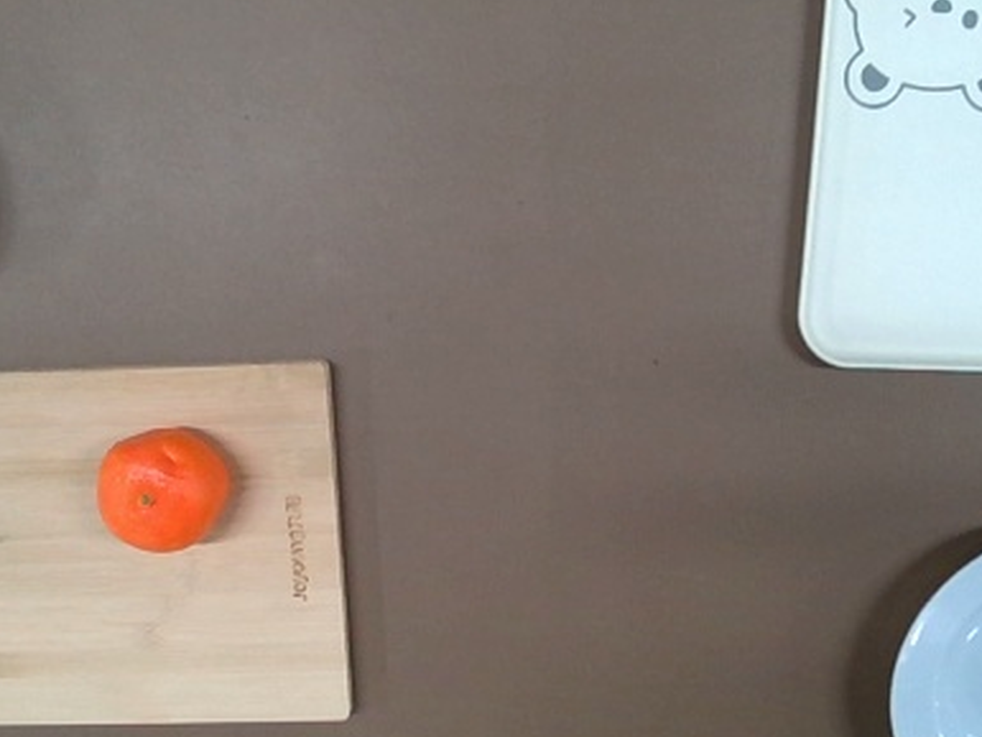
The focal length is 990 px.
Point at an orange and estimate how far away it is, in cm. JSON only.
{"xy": [167, 478], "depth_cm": 56.9}
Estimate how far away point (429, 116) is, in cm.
59.2
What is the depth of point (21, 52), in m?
0.59
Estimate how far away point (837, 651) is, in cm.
65.7
